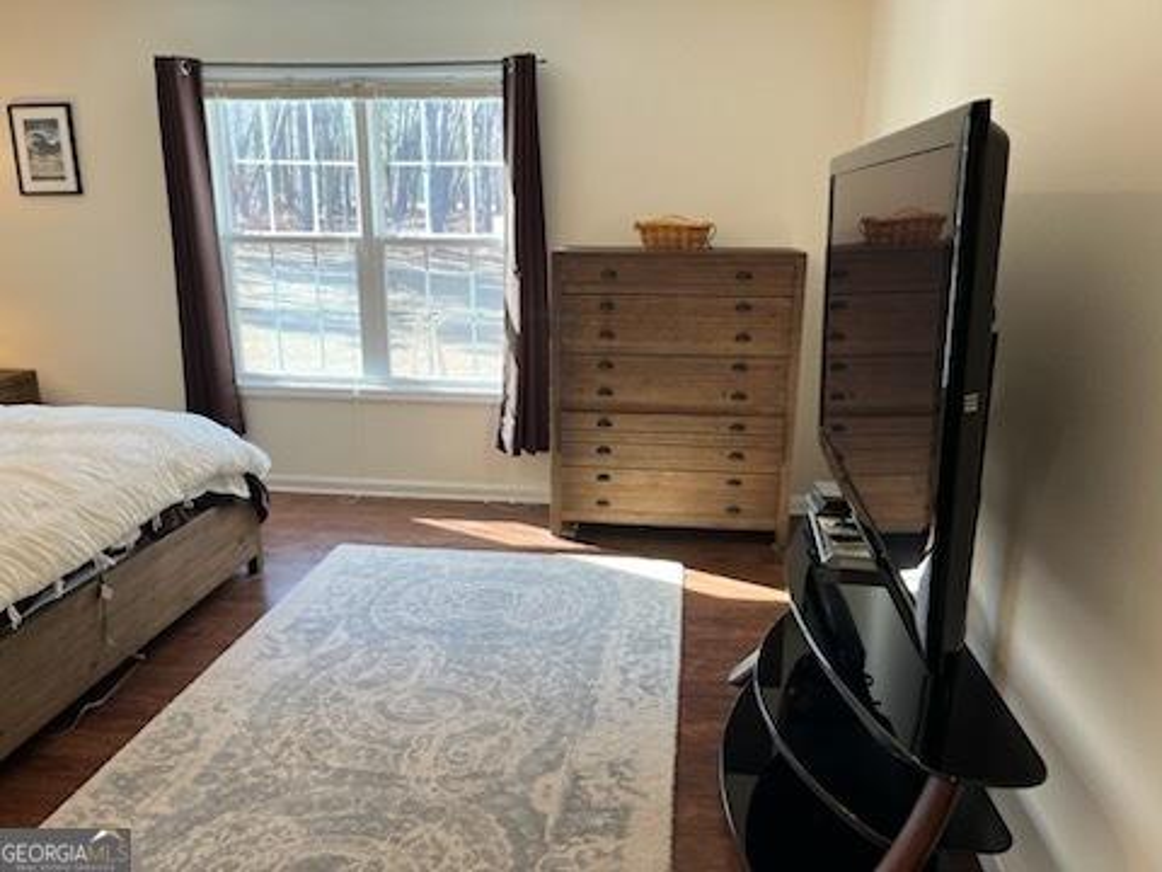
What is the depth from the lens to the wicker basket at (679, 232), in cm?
363.9
